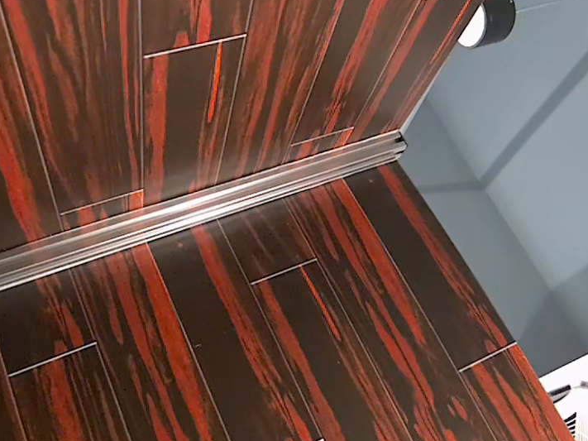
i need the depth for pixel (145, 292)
75.0 cm.
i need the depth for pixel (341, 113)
83.1 cm.
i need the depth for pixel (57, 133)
58.1 cm.
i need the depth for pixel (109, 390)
67.2 cm.
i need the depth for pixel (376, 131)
93.3 cm.
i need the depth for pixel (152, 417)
66.7 cm.
